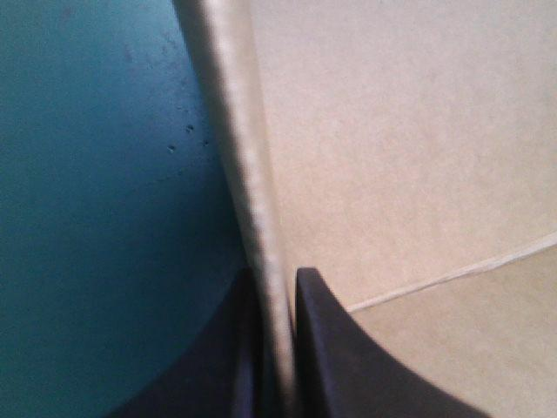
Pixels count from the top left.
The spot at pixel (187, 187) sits 22.1 cm from the camera.
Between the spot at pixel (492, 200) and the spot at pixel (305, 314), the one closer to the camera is the spot at pixel (305, 314).
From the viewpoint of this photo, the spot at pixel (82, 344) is 21.8 cm away.
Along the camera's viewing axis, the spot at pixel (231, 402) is 6.1 cm out.
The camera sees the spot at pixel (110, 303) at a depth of 21.9 cm.
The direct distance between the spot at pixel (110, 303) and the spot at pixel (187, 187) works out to 7.0 cm.
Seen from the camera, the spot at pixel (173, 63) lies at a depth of 21.7 cm.
